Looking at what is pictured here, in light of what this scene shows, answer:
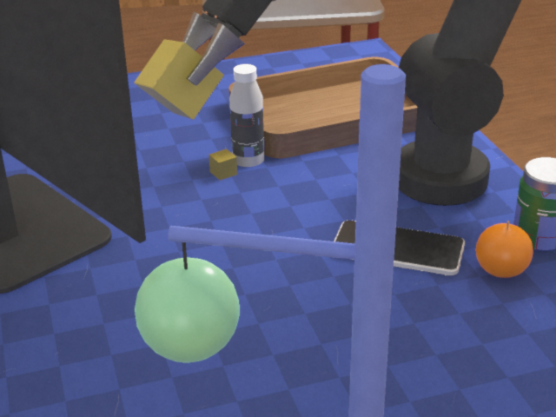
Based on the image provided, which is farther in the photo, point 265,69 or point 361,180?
point 265,69

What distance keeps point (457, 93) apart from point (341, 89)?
390 mm

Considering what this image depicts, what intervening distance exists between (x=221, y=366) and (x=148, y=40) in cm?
250.1

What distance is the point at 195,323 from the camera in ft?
1.830

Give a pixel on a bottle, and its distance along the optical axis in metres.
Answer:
(247, 117), 1.229 metres

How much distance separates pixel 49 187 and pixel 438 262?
1.700 feet

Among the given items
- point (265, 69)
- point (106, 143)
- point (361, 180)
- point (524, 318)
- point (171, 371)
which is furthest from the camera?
point (265, 69)

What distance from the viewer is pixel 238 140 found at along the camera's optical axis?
4.105ft

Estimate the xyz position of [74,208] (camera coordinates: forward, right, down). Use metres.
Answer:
(1.167, -0.259, 0.001)

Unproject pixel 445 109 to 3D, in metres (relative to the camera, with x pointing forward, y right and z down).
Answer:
(1.106, 0.201, -0.119)

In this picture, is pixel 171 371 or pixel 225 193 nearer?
pixel 171 371

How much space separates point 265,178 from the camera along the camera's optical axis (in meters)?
1.243

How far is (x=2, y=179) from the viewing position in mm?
1070

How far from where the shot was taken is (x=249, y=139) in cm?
124.7

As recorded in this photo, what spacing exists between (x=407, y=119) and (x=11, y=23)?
619 millimetres

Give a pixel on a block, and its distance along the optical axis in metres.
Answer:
[222,164], 1.230 metres

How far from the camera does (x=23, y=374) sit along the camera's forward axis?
3.036ft

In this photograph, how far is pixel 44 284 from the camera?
1.051 m

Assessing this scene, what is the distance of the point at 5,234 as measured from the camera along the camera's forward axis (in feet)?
3.623
